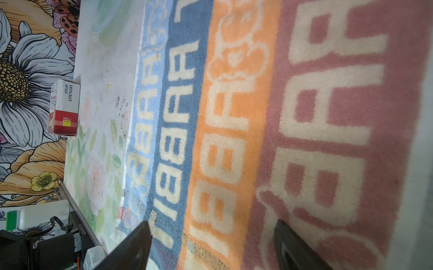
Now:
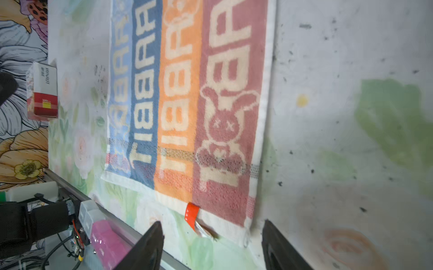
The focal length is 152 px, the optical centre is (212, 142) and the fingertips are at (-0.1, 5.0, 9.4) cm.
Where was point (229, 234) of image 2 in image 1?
out of view
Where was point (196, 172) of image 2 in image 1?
out of view
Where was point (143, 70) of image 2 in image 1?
[173, 126]
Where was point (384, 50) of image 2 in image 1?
out of view
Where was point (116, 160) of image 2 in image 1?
[129, 217]
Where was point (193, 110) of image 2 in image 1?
[243, 216]
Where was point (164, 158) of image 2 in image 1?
[192, 256]
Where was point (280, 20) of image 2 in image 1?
out of view
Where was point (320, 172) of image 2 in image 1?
out of view
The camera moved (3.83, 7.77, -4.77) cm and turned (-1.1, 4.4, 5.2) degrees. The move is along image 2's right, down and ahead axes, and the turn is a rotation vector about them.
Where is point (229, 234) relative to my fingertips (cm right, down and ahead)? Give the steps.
Match in image 1: out of view, so can't triangulate
Depth ≈ 14.0 cm
Right of the camera ≈ 1.6 cm
Down from the camera ≈ 8.0 cm
Offset = (right, down, depth) - fingertips = (1.6, 8.0, 14.0) - (-0.1, 5.0, 9.4) = (1.7, 3.0, 4.6) cm
Between the fingers? no
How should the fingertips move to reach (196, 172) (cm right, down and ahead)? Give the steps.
Match in image 1: out of view, so can't triangulate
Depth ≈ 16.0 cm
Right of the camera ≈ -1.6 cm
Down from the camera ≈ 2.9 cm
Offset = (right, down, depth) - fingertips = (-1.6, 2.9, 16.0) - (-0.1, 5.0, 9.4) = (-1.5, -2.1, 6.6) cm
Between the fingers? no
